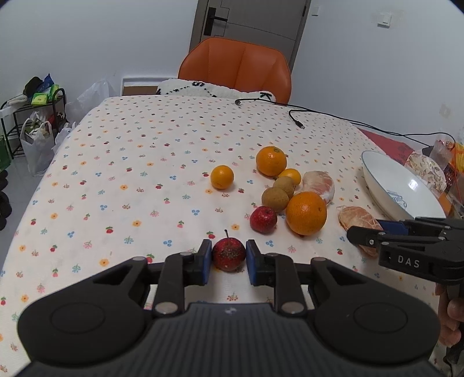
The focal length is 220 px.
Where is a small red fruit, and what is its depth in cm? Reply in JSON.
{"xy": [228, 254], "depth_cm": 14.4}
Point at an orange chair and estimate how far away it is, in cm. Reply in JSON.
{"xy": [235, 66], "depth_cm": 83.5}
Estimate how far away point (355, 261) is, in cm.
18.7
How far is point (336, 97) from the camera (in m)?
1.195
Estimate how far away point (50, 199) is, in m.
0.166
